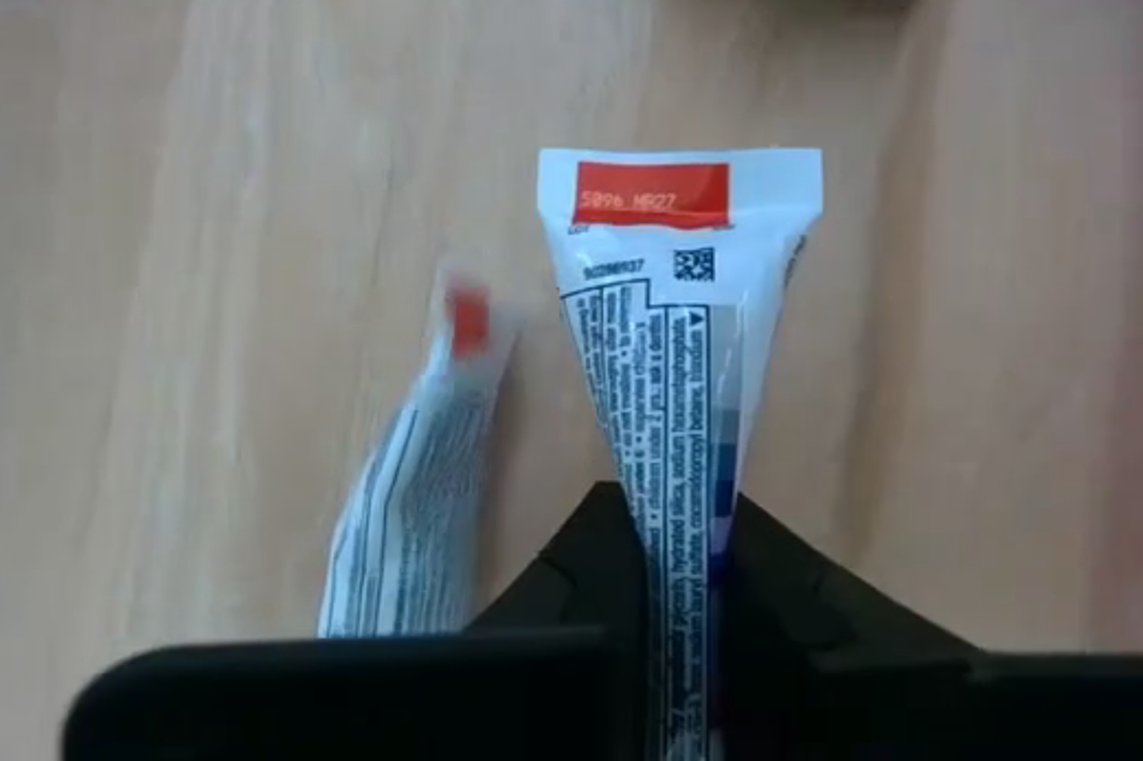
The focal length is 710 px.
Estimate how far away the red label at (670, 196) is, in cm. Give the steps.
Physical size ≈ 1.8 cm
Edges: (578, 196), (727, 196)
Size in pixels = 727 - 578 = 149 px
Depth = focal length * physical size / size in pixels = 710 * 1.8 / 149 = 8.6 cm
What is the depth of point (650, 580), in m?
0.080
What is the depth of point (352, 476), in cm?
13.5
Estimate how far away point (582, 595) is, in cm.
6.7
